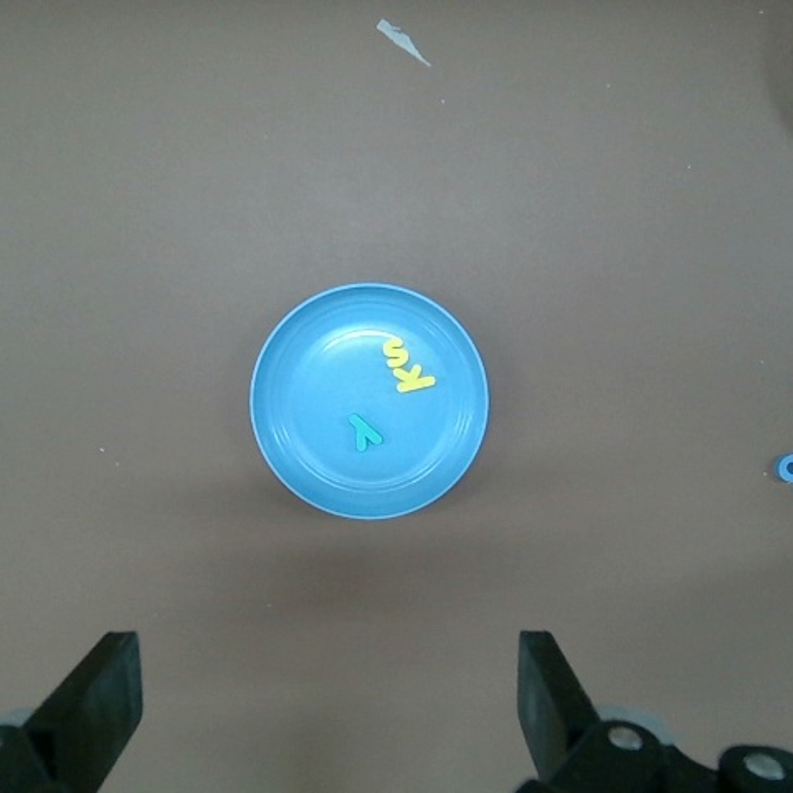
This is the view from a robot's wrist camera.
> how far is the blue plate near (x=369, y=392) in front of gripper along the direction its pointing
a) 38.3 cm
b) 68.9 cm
a) 38.3 cm
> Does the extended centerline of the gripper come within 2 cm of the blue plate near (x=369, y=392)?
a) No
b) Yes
a) No
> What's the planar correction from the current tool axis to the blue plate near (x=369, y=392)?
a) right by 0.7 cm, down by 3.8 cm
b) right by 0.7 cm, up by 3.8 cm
b) right by 0.7 cm, up by 3.8 cm
